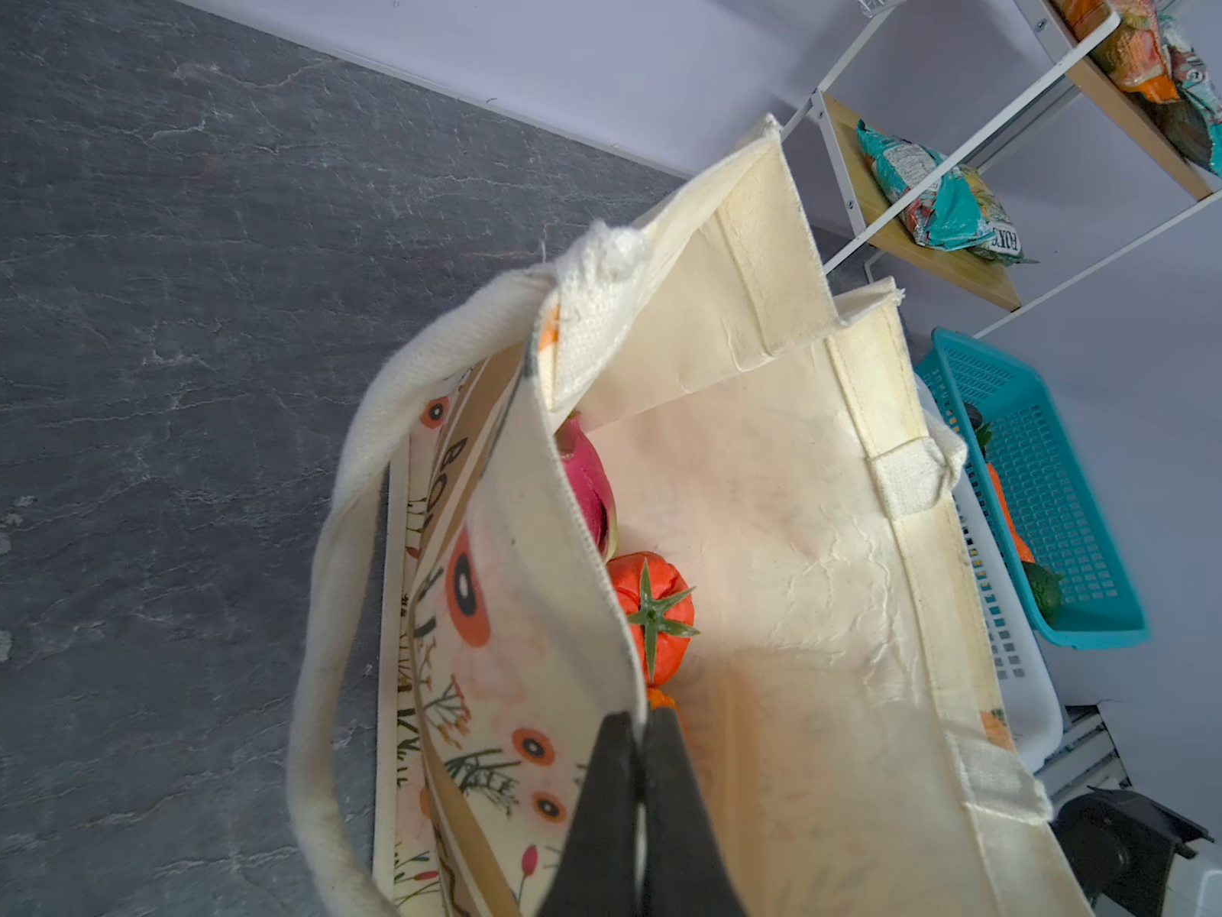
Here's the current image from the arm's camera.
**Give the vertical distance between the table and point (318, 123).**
Roughly 0 mm

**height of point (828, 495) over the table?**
Roughly 177 mm

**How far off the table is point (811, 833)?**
Roughly 132 mm

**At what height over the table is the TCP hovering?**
Roughly 273 mm

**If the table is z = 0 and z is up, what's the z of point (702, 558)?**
Roughly 84 mm

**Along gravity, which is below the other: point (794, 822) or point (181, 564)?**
Point (181, 564)

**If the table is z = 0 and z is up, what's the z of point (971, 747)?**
Roughly 199 mm

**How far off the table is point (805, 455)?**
Roughly 181 mm

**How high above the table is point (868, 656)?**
Roughly 155 mm

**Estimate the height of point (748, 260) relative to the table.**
Roughly 260 mm

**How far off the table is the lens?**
Roughly 368 mm

